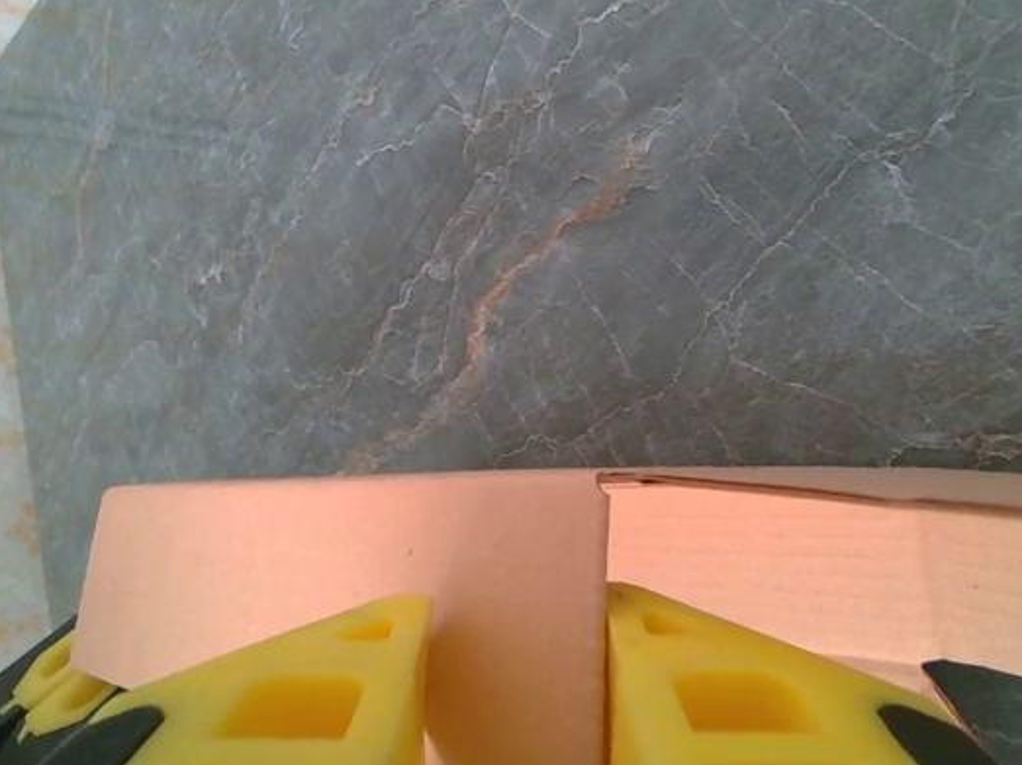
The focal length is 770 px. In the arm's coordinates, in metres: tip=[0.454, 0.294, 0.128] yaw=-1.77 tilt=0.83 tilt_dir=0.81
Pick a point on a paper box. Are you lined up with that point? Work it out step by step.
Paper box: pixel (515, 535)
Spot straight below the gripper: (519, 621)
Offset right in the image: about 0.005 m
Offset up in the image: about 0.013 m
Image right, in the arm's axes = (cos(yaw), sin(yaw)) = (cos(-1.77), sin(-1.77)) = (-0.198, -0.980)
Image up, in the arm's axes = (-sin(yaw), cos(yaw)) = (0.980, -0.198)
Move = offset right * image right + offset up * image up = 0.005 * (-0.198, -0.980) + 0.013 * (0.980, -0.198) = (0.012, -0.007) m
New position = tip + move = (0.454, 0.294) + (0.012, -0.007) = (0.466, 0.287) m
Distance to move = sqrt(0.012^2 + (-0.007)^2) = 0.014 m
Lined up (within 0.02 m)? 0.014 < 0.02, so yes
